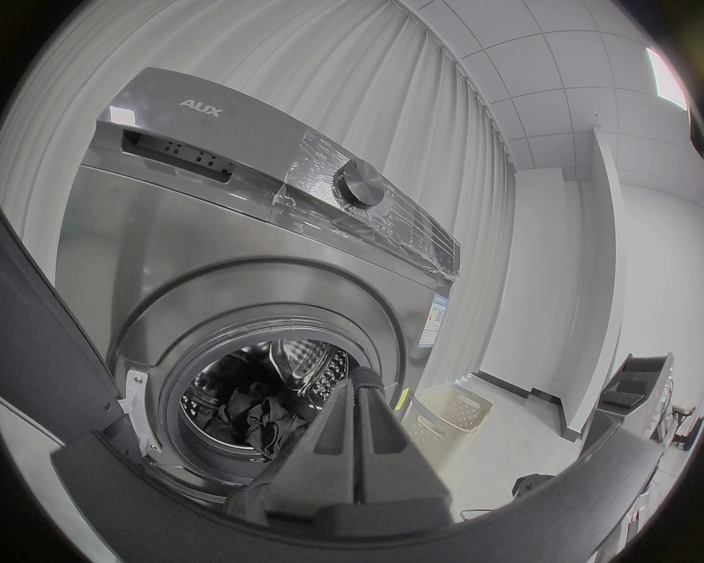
depth of point column 410, row 379
[meters]

~0.36 m

Range to point column 479, row 141, in meters?

~1.20 m

Please report the distance between the lens and point column 517, row 194. [meters]

~1.88 m

What's the depth of point column 373, row 281 in this frame, in meters?

~0.25 m

Which is farther from the spot the photo was taken from, point column 223, row 228 or point column 493, row 370?

point column 493, row 370

What depth would a depth sensor at the camera report for point column 481, row 319, in meters?

~1.63 m

How far apart are point column 493, row 370 and point column 410, row 379 in real space, point to point, in meters?

~2.34 m

